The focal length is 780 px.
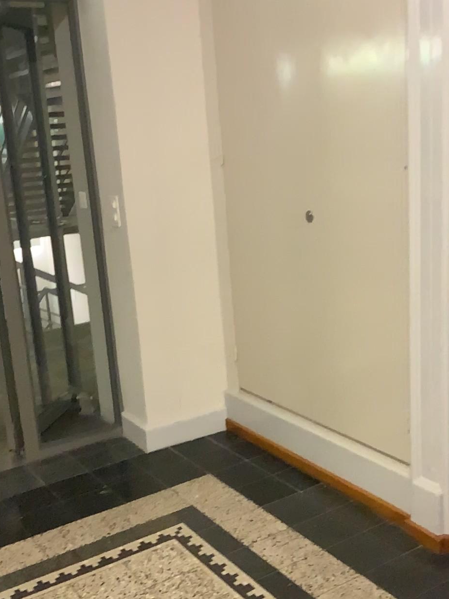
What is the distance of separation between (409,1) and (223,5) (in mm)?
1170

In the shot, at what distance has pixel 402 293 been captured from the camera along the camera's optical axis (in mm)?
2722

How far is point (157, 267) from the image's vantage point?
12.0ft

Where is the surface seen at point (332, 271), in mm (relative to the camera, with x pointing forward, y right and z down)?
(3033, 426, -110)

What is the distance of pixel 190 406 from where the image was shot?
3.86 m

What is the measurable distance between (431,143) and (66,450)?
7.61 feet

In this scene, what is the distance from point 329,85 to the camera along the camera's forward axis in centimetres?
287

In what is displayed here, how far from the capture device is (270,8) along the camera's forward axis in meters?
3.09

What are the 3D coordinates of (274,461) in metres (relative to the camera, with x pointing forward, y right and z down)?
(3.54, 0.23, 0.74)

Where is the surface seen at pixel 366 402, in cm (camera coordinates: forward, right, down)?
(299, 55, 40)

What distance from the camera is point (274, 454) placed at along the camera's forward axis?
3.60 metres

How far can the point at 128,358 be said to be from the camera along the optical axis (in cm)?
379

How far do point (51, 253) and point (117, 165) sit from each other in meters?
0.98

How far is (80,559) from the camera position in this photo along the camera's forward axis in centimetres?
282

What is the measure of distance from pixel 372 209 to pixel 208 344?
135 centimetres

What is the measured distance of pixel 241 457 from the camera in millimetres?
3604

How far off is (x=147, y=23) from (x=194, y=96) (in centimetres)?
38
